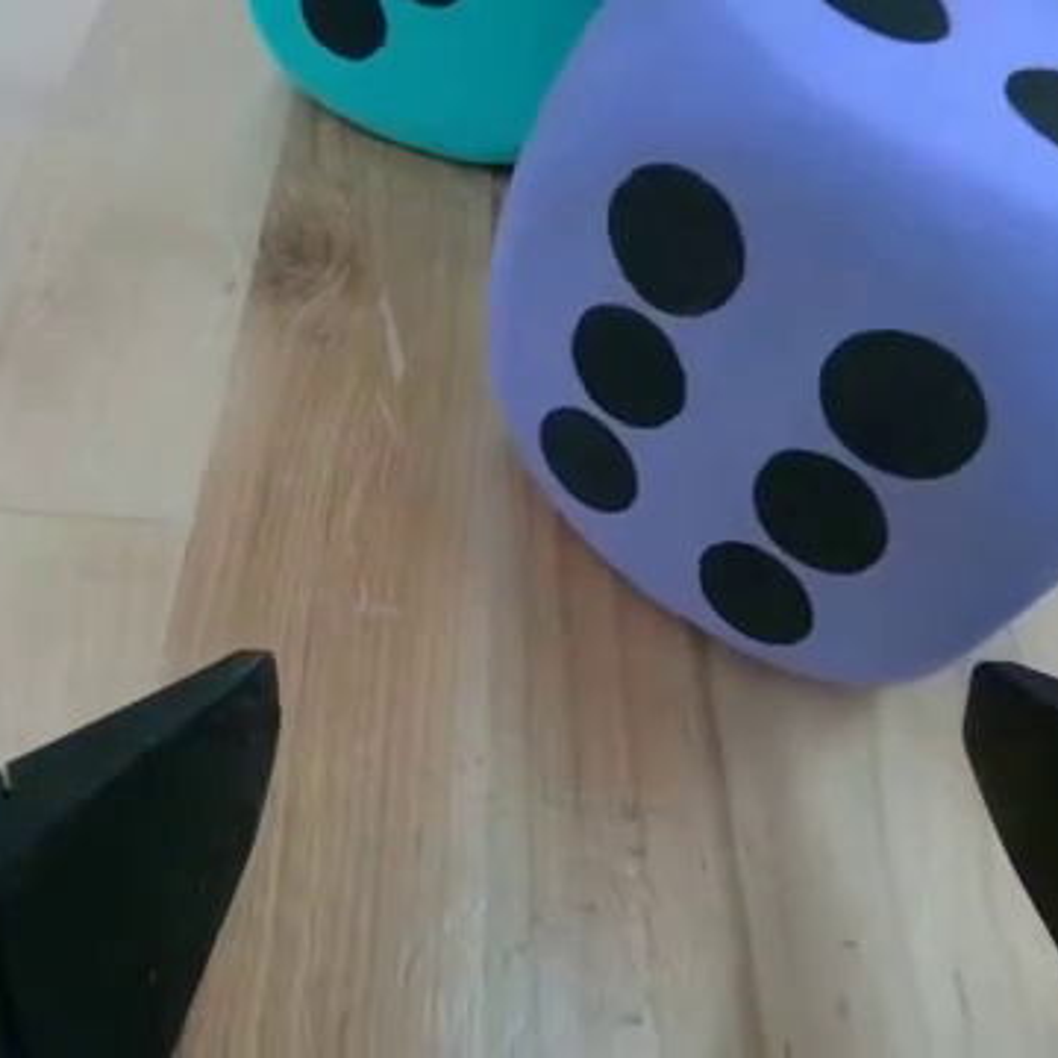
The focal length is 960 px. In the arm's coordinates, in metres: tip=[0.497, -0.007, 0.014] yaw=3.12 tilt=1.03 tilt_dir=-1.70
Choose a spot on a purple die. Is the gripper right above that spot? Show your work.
Purple die: pixel (924, 295)
Spot straight below the gripper: (582, 781)
Gap right in the picture ≈ 0.017 m
Gap up in the picture ≈ 0.019 m
Picture right, in the arm's axes = (cos(yaw), sin(yaw)) = (cos(3.12), sin(3.12)) = (-1.000, 0.022)
Picture up, in the arm's axes = (-sin(yaw), cos(yaw)) = (-0.022, -1.000)
Move = gap right × picture right + gap up × picture up = 0.017 × (-1.000, 0.022) + 0.019 × (-0.022, -1.000) = (-0.017, -0.019) m
Goal = tip + move = (0.497, -0.007) + (-0.017, -0.019) = (0.480, -0.026) m
Length of the move = √((-0.017)² + (-0.019)²) = 0.025 m
Lined up (within 0.02 m)? 0.025 ≥ 0.02, so no
